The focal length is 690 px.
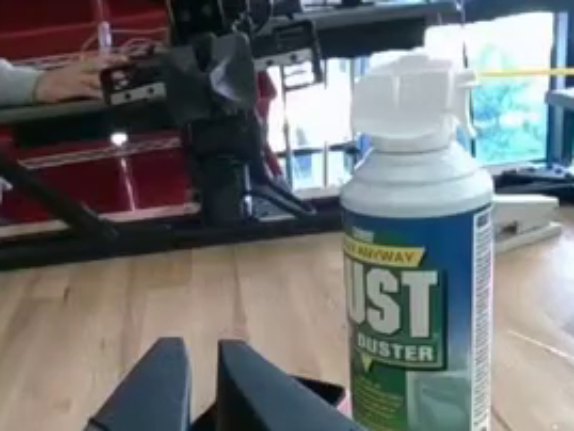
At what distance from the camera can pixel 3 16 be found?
2301 millimetres

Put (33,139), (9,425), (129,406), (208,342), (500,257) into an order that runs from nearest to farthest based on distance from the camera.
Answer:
(129,406), (9,425), (208,342), (500,257), (33,139)

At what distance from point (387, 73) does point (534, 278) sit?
1.174 feet

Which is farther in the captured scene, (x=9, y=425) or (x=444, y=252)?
(x=9, y=425)

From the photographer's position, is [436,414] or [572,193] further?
[572,193]

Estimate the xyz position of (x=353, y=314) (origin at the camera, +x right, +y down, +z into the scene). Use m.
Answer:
(0.029, 0.047, 0.337)

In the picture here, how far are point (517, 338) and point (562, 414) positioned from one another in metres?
0.10

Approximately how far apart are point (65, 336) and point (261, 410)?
52.5cm

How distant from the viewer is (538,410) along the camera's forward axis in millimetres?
428

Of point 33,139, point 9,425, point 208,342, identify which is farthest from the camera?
point 33,139

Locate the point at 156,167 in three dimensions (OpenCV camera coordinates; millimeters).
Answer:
(-348, -128, 1808)

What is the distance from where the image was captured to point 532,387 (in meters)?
0.45

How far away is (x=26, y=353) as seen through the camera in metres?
0.54

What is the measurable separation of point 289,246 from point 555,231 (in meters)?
0.25

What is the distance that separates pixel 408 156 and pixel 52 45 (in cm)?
226.7

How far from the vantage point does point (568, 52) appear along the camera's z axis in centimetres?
393.1

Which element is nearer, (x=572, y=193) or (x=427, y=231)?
(x=427, y=231)

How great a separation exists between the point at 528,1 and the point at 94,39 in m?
2.45

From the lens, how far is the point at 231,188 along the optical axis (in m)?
0.77

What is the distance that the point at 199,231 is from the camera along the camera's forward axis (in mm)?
756

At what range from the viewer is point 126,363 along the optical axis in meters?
0.51

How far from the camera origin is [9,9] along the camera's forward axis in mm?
2302

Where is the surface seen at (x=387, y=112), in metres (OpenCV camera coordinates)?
(0.041, -0.044, 0.315)
